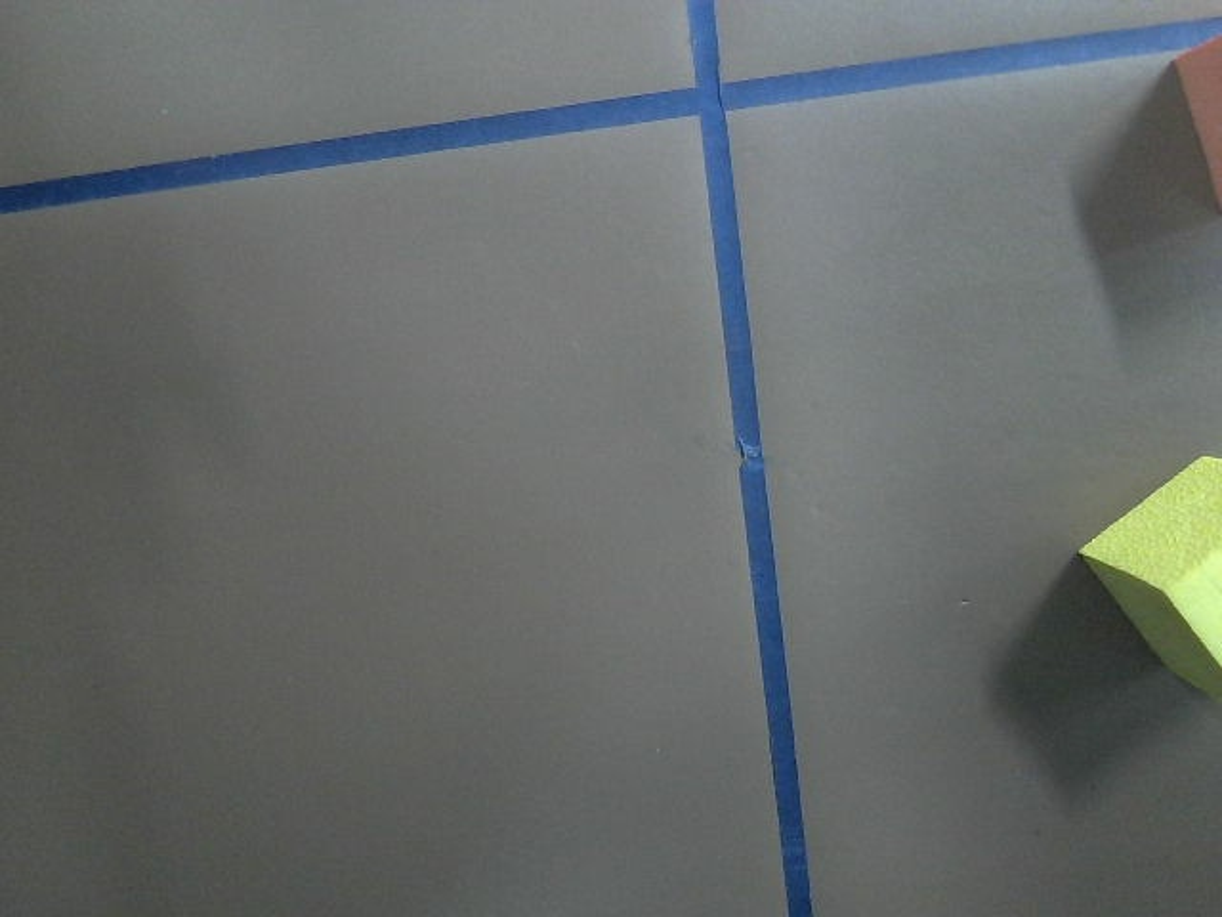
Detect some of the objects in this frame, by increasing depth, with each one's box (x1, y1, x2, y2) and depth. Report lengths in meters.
yellow foam cube: [1081, 457, 1222, 699], 0.305 m
red block: [1174, 36, 1222, 208], 0.313 m

